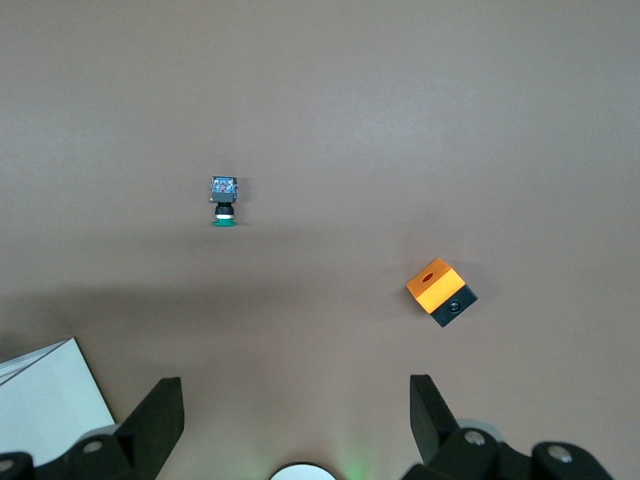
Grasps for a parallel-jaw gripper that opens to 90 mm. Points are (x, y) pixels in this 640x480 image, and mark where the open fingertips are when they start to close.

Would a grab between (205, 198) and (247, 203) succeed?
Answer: Yes

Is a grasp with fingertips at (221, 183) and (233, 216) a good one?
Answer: No

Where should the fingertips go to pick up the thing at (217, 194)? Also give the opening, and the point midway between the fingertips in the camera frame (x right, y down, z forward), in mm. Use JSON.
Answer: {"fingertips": [[209, 199], [243, 201]], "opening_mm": 55, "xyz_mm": [-155, -66, 628]}

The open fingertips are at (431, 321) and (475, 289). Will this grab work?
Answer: Yes

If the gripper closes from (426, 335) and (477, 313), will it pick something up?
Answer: No

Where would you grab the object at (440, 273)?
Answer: [[419, 311], [463, 274]]

